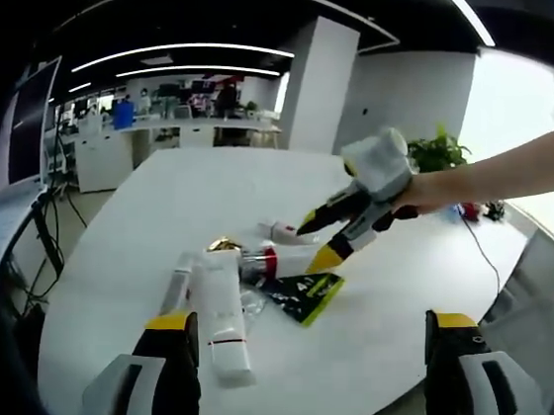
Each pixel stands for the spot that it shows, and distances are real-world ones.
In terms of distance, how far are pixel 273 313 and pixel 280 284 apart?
52 millimetres

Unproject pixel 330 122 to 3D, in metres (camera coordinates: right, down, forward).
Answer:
(0.738, -1.244, 2.767)

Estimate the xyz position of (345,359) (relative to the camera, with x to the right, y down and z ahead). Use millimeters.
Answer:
(74, 175, 185)

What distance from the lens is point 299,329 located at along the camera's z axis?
0.22 meters

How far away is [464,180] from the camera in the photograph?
177 millimetres

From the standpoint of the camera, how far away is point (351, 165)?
229 mm

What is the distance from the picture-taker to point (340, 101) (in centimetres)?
261.3

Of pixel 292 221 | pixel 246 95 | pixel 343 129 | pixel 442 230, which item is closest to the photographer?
pixel 292 221

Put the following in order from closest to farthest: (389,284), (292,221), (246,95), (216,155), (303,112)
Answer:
(389,284)
(292,221)
(216,155)
(303,112)
(246,95)

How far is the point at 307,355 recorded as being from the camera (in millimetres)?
191

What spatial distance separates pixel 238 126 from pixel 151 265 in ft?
7.75

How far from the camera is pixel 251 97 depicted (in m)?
5.37

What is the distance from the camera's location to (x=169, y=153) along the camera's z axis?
895mm

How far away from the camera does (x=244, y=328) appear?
0.650 feet

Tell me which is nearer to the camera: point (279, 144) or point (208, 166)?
point (208, 166)

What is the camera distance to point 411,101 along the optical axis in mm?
2133

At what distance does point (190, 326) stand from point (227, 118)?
140.13 inches

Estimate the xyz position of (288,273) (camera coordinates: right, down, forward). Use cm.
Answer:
(1.5, 9.5, 29.2)

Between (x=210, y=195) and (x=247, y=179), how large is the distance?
0.17 meters

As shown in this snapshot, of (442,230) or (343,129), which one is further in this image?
(343,129)

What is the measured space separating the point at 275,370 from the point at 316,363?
4.7 centimetres

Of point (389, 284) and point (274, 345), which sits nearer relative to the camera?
point (274, 345)

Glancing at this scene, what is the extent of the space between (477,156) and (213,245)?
254.1cm
